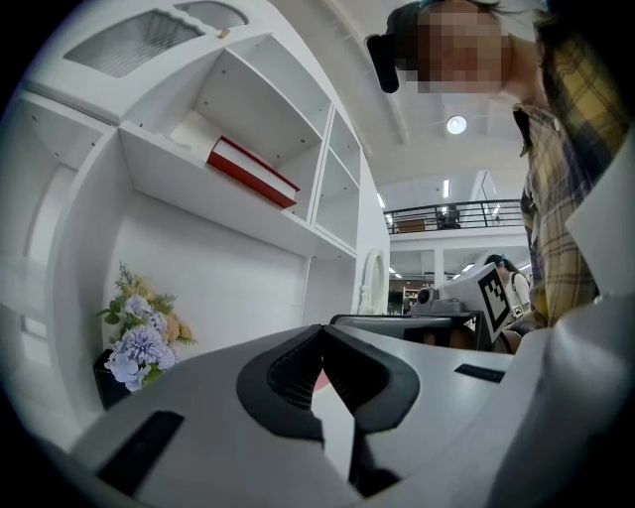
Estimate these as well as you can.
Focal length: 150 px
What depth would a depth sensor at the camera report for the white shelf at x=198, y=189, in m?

Approximately 0.22m.

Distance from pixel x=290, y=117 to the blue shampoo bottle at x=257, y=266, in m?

No blue shampoo bottle in view, so I can't say.

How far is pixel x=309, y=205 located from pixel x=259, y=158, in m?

Approximately 0.33m.

